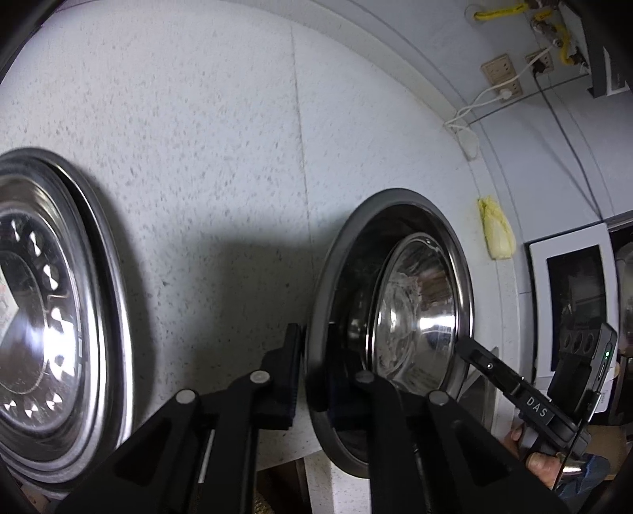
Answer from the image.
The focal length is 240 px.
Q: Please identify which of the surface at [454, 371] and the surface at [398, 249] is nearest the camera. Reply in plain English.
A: In the comparison between the surface at [454, 371] and the surface at [398, 249], the closer to the camera is the surface at [398, 249].
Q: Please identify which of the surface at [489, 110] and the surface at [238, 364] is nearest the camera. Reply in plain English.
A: In the comparison between the surface at [489, 110] and the surface at [238, 364], the closer to the camera is the surface at [238, 364].
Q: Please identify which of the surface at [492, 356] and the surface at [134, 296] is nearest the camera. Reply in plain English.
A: In the comparison between the surface at [492, 356] and the surface at [134, 296], the closer to the camera is the surface at [134, 296].
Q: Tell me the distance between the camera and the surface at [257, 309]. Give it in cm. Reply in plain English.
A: The distance from the camera to the surface at [257, 309] is 14.5 cm.
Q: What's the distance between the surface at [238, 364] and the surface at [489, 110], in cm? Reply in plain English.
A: Taking depth into account, the surface at [238, 364] and the surface at [489, 110] are 79.9 cm apart.
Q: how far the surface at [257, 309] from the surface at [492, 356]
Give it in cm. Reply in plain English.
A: The Euclidean distance from the surface at [257, 309] to the surface at [492, 356] measures 19.1 cm.
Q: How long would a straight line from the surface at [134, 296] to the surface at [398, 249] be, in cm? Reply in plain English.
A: Straight-line distance, the surface at [134, 296] to the surface at [398, 249]: 15.9 cm.
